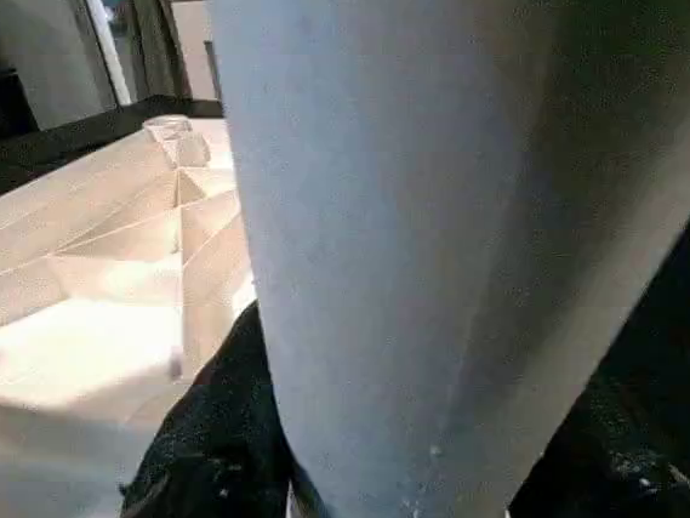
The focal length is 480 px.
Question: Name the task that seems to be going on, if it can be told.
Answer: Unclear; possibly handling a large pale object

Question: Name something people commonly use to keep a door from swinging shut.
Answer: A doorstop

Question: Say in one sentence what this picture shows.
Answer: A close-up of a large, smooth, pale grey surface that tapers toward the bottom, with dark shapes on either side of its lower end and a brightly lit, pale ribbed structure behind it on the left.

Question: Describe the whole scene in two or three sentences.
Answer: A smooth, pale grey, tapering object fills much of the view, with a darker shadowed band on its right side and black shapes around its lower end. To the left is a cream-coloured structure with thin raised walls or ribs, part of it in very bright light. Behind that are a dark edge, a greyish wall and what looks like a hanging curtain.

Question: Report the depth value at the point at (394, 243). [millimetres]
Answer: 45 mm

